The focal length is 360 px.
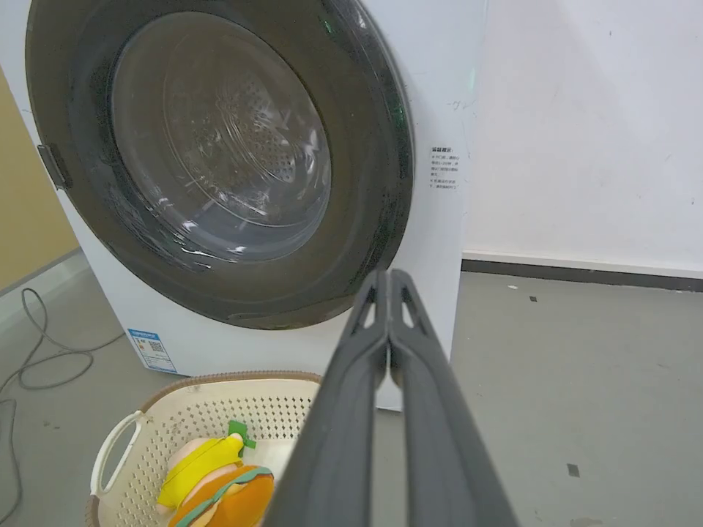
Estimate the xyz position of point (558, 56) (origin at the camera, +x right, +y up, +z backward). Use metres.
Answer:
(0.430, 0.433, -0.699)

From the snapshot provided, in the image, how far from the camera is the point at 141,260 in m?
0.550

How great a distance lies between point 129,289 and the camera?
63.9cm

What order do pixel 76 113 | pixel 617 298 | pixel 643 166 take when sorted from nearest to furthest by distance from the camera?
pixel 76 113
pixel 643 166
pixel 617 298

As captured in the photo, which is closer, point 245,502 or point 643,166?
point 245,502

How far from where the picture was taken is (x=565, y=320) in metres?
0.831

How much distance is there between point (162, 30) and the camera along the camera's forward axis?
0.406m

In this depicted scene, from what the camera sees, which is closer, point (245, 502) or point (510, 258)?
point (245, 502)

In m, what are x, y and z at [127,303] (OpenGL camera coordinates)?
(-0.398, -0.071, -0.664)

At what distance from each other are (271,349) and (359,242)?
300mm

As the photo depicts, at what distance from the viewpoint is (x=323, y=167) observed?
46.3 cm

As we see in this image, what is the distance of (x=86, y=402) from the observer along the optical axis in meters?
0.750

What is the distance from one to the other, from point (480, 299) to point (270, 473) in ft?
2.115

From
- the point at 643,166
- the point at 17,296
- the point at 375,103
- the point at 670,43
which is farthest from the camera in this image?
the point at 17,296

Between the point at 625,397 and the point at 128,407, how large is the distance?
3.187 ft

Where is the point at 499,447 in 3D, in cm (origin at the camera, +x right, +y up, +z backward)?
(25.2, -31.5, -58.8)

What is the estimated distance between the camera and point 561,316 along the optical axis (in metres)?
0.846

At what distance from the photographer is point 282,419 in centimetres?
60.6

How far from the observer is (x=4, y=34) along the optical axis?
1.447ft

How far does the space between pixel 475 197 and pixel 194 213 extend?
66.2 centimetres

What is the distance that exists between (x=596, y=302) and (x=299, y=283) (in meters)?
0.807

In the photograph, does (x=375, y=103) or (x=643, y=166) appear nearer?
(x=375, y=103)

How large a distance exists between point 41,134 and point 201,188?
200mm
